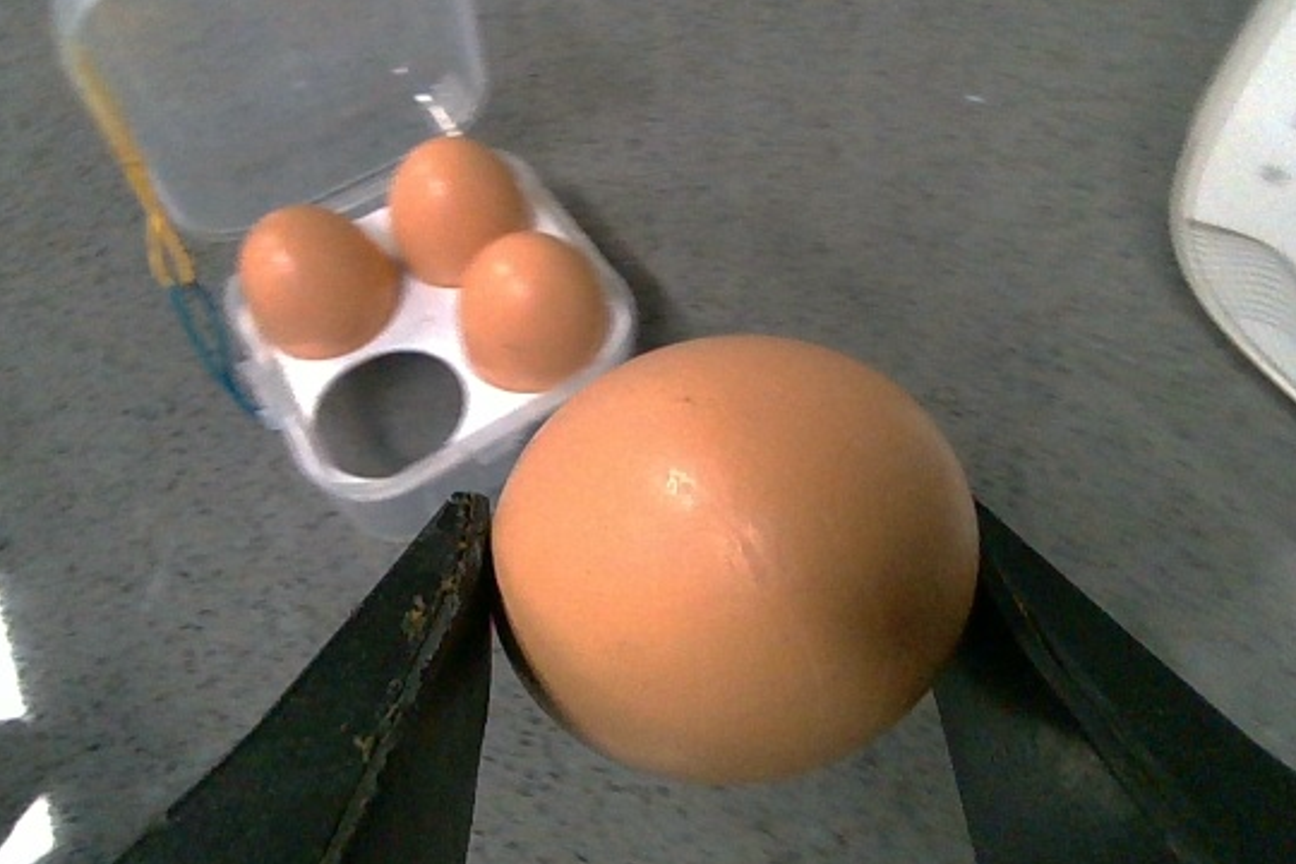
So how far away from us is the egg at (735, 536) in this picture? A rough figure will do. 7 centimetres
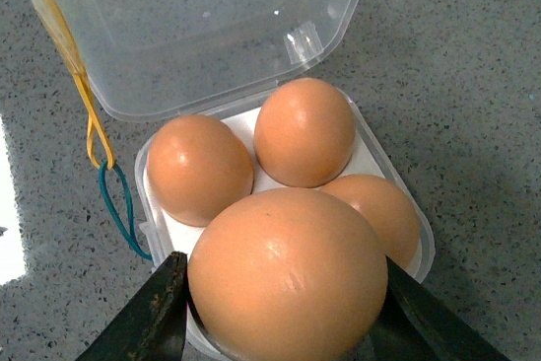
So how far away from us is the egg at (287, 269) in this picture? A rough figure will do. 7 centimetres
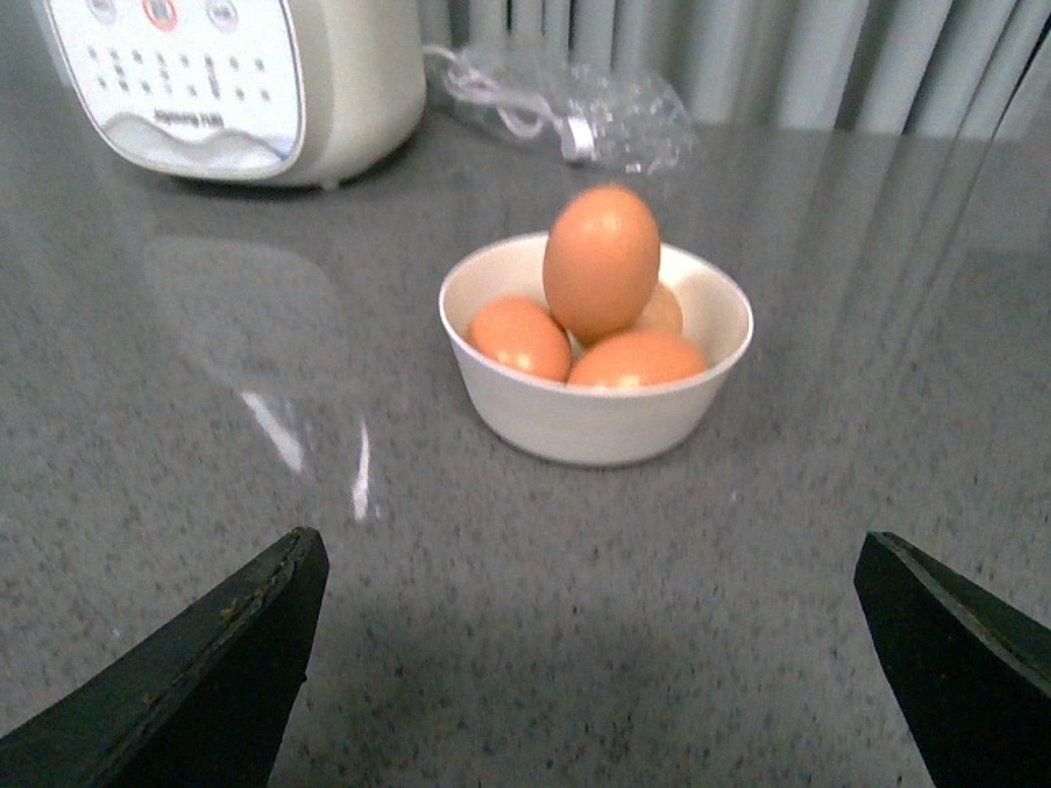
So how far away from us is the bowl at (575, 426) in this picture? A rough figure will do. 22 centimetres
